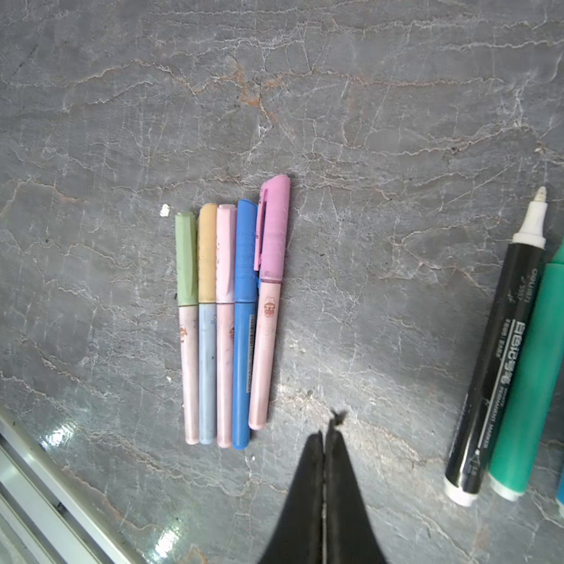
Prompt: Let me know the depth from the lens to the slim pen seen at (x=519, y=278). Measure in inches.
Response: Approx. 5.5 inches.

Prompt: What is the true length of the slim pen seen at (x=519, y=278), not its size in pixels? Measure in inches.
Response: Approx. 5.4 inches.

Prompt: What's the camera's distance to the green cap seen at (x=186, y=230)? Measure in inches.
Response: Approx. 7.9 inches.

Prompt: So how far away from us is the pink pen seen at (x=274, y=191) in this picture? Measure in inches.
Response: Approx. 7.3 inches.

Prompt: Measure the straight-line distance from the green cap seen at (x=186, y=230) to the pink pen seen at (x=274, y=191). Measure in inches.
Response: Approx. 2.5 inches.

